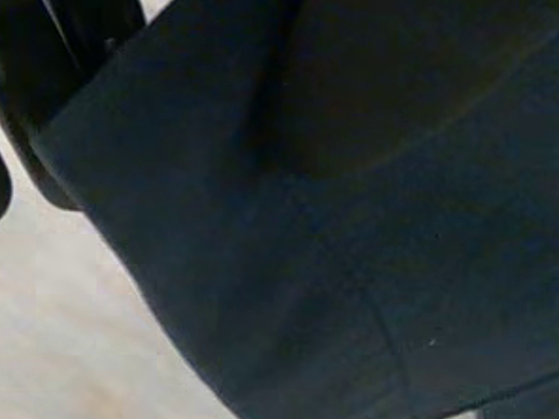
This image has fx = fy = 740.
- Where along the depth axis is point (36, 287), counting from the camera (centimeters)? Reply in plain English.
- Measured from the camera, point (36, 287) is 56.0 centimeters away.
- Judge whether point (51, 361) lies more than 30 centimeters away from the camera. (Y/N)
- Y.
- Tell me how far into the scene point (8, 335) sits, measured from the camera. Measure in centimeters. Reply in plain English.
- Seen from the camera, point (8, 335) lies at a depth of 55.1 centimeters.
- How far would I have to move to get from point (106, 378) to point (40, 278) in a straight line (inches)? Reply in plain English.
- Taking depth into account, point (106, 378) and point (40, 278) are 3.7 inches apart.
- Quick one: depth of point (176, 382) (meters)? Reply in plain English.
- Along the camera's viewing axis, point (176, 382) is 0.546 meters out.
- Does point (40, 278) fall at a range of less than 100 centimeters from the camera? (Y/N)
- Y.
